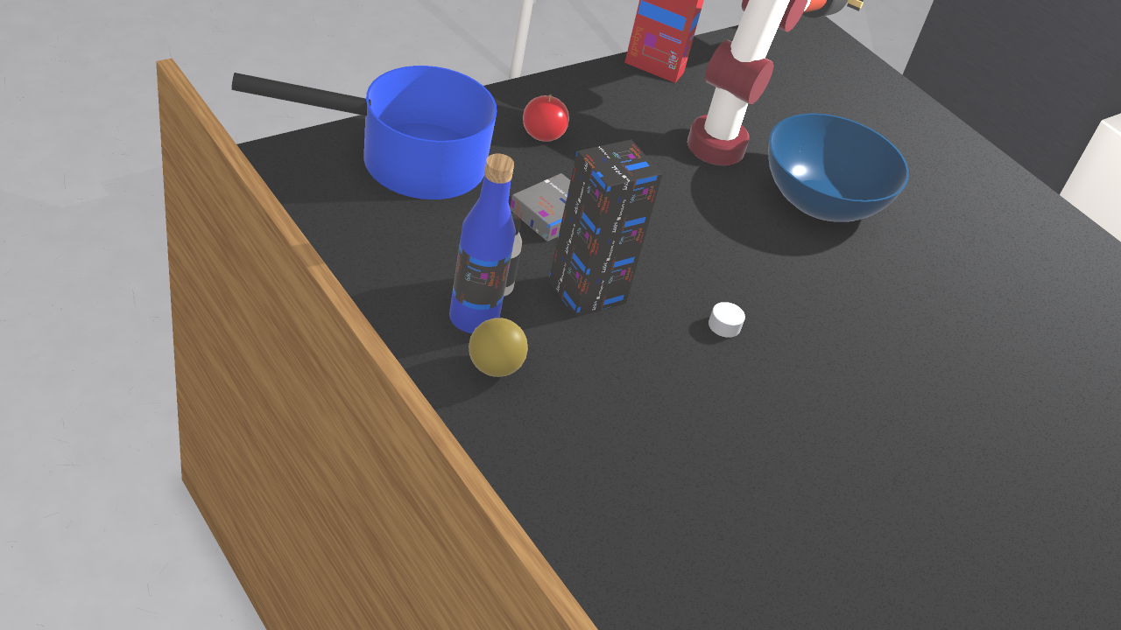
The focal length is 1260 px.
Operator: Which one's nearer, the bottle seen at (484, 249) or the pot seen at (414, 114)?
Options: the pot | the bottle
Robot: the bottle
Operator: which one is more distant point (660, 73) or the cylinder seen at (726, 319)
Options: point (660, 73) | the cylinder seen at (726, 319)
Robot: point (660, 73)
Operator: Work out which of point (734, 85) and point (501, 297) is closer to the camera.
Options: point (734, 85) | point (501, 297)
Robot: point (501, 297)
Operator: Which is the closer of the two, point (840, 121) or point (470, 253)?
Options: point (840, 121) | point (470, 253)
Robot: point (470, 253)
